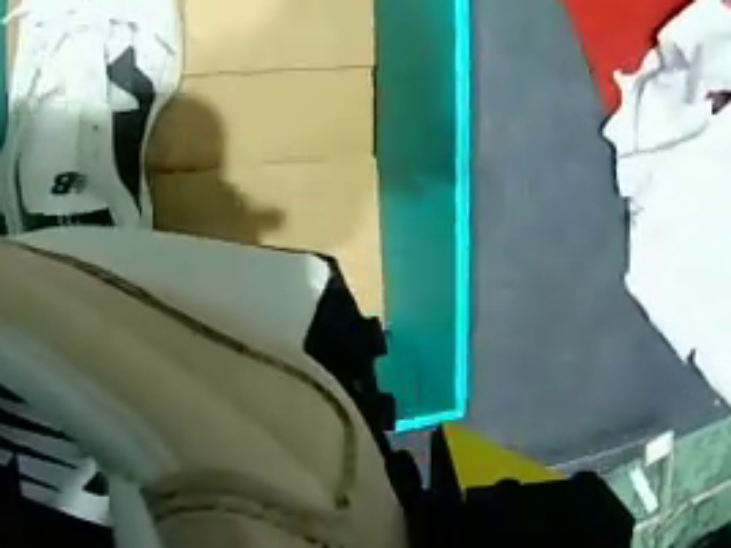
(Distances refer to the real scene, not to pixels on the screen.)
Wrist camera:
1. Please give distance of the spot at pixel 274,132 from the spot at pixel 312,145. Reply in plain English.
The direct distance between the spot at pixel 274,132 and the spot at pixel 312,145 works out to 3.0 cm.
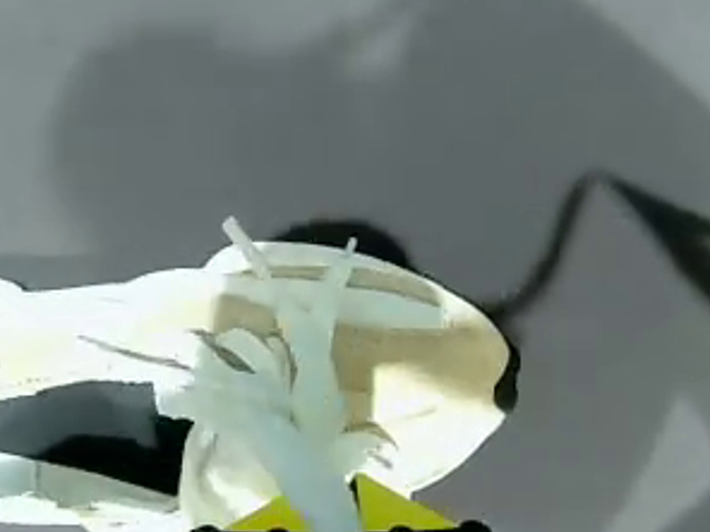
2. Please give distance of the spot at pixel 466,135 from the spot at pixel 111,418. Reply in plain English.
The direct distance between the spot at pixel 466,135 and the spot at pixel 111,418 works out to 20.1 cm.
